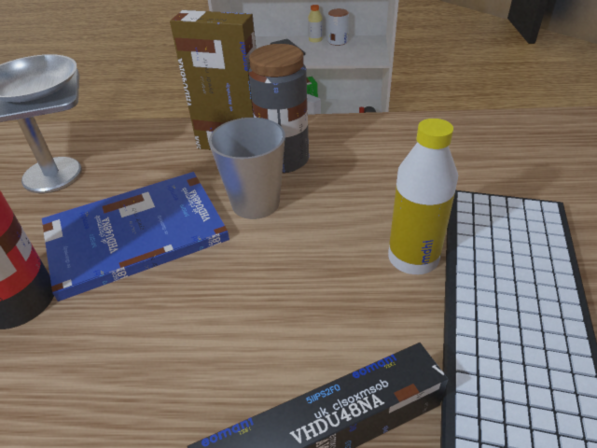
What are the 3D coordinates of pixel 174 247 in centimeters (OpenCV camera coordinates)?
(-13.7, 2.6, 53.5)

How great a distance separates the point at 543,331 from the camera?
43.6 cm

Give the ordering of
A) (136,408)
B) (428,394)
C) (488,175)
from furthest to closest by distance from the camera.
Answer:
(488,175), (136,408), (428,394)

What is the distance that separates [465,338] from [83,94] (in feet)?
7.176

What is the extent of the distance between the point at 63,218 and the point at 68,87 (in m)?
0.161

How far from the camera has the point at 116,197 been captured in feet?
1.988

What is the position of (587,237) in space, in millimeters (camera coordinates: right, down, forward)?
(324, 15, 540)

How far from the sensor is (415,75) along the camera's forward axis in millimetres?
2185

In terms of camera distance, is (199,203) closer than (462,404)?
No

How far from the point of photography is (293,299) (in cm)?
49.3

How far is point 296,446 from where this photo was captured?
34.0 cm

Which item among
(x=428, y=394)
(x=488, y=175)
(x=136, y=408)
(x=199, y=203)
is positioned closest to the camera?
(x=428, y=394)

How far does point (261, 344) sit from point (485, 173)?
380mm

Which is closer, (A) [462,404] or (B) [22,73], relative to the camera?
(A) [462,404]

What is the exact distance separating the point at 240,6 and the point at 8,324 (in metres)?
1.617

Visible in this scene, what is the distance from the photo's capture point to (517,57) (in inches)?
89.64

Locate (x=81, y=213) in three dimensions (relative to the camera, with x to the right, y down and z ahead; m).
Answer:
(-0.263, -0.013, 0.586)

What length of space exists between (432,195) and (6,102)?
0.497m

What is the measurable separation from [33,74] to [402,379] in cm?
57.0

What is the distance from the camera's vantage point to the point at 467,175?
63.4cm

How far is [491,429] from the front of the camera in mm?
370

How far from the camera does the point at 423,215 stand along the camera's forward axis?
0.454 metres

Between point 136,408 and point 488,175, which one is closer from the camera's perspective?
point 136,408
